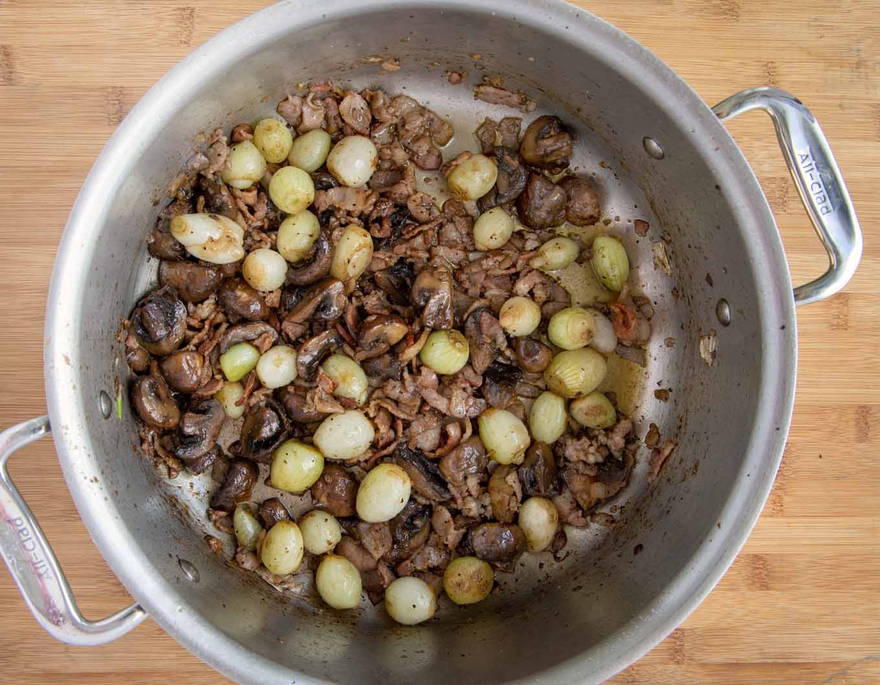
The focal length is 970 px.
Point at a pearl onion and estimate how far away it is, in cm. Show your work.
Position in the image: (383, 493)
Opposite edges: (363, 520), (401, 469)
Apparent span = √((401 - 363)² + (520 - 469)²) = 64 px
Real span ≈ 3.1 cm
Distance = focal length × real span / apparent span = 970 × 3.1 / 64 = 47.0 cm
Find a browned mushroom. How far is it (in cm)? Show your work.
Position in the image: (159, 322)
Opposite edges: (153, 354), (166, 286)
Apparent span = √((166 - 153)² + (354 - 286)²) = 69 px
Real span ≈ 3.3 cm
Distance = focal length × real span / apparent span = 970 × 3.3 / 69 = 46.4 cm
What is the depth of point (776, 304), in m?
0.413
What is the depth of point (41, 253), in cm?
48.6
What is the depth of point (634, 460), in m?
0.506
